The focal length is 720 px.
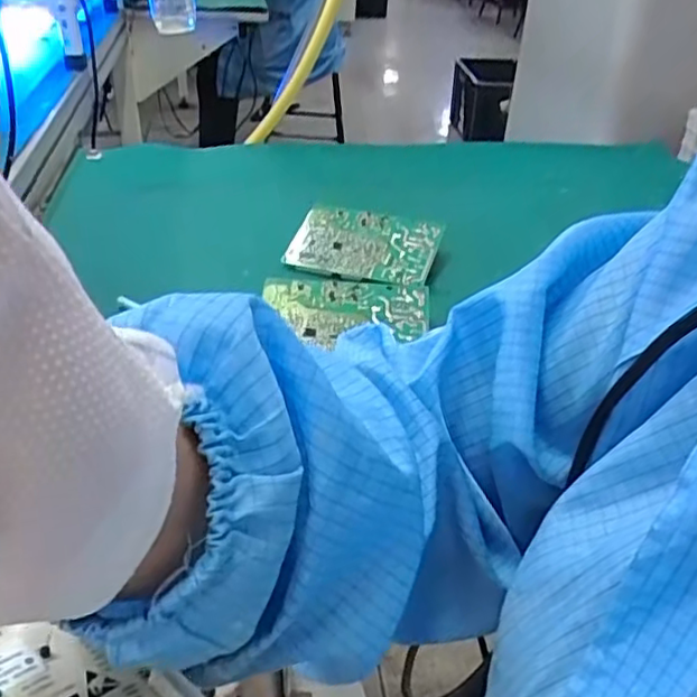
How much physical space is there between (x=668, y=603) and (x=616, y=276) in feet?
0.407

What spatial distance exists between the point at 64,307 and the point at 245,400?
64 mm

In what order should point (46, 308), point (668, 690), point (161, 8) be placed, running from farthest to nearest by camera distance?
point (161, 8), point (668, 690), point (46, 308)

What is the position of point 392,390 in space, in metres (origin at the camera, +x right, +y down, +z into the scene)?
(0.018, 0.017, 0.287)

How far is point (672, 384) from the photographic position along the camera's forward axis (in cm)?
24.8

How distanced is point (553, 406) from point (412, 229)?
1.507 ft

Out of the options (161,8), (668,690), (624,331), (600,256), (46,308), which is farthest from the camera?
(161,8)

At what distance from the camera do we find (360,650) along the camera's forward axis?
0.746ft

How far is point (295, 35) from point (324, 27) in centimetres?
165.3

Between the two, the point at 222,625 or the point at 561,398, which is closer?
the point at 222,625

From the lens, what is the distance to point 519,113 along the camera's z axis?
252.3 centimetres

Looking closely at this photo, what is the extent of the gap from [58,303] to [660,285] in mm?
198

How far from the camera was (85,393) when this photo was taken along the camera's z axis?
0.447 ft

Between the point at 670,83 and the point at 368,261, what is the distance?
51.34 inches

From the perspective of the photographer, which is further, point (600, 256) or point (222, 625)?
point (600, 256)

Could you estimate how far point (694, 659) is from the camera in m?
0.191

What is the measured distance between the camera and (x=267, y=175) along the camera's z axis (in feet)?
3.236

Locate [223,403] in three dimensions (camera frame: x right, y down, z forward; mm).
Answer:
(-33, 14, 188)

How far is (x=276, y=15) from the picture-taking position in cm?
219.1

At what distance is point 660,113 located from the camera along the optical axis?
1680mm

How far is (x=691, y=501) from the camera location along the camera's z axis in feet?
0.627

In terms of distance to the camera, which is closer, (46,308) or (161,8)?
(46,308)

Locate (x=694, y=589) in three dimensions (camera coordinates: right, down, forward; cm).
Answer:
(9.4, 6.6, 19.7)
